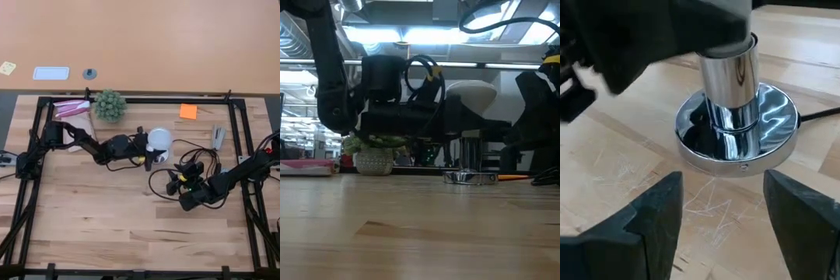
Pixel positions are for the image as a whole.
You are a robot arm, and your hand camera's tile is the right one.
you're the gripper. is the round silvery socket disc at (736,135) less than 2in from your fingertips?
no
